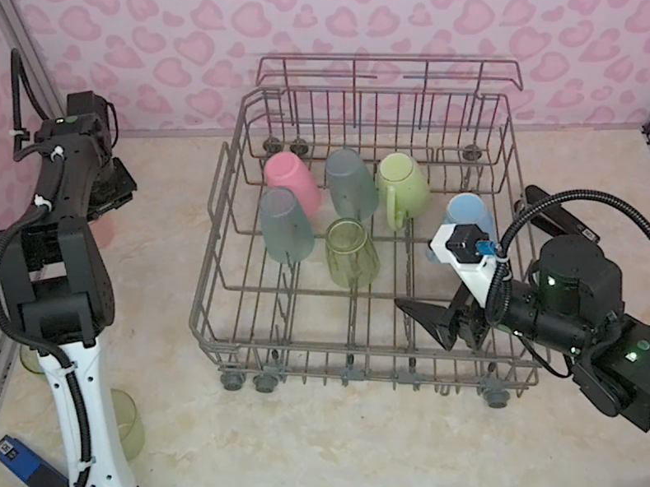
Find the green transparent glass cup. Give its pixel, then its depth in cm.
(350, 253), 90.9 cm
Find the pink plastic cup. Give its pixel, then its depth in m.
(286, 169), 0.982 m
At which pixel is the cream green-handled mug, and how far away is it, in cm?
(404, 185), 97.0 cm
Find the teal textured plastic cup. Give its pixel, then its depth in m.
(353, 192), 1.011 m
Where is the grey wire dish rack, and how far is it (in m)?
(334, 187), 1.017 m
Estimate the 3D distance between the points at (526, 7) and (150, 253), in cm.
77.3
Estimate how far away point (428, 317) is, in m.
0.65
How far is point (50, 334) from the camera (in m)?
0.64
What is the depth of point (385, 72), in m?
1.16
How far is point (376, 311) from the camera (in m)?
0.97
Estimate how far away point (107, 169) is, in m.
0.88
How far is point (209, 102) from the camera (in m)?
1.21
